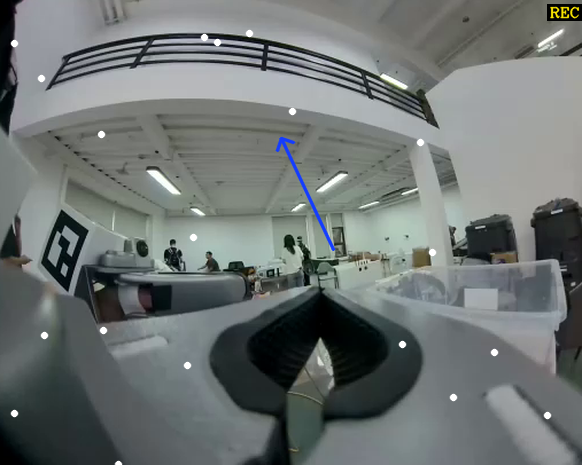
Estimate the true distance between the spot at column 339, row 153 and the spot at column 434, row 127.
1.84m
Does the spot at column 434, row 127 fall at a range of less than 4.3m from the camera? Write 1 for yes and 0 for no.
1
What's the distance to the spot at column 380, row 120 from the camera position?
1.65m
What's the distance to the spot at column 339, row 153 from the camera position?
2.75m
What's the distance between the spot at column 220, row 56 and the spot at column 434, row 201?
3.30m
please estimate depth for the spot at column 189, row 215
5.46m
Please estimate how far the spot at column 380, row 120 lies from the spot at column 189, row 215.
5.90m
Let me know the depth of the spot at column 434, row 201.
1.80m
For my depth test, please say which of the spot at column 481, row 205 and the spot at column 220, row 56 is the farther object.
the spot at column 481, row 205
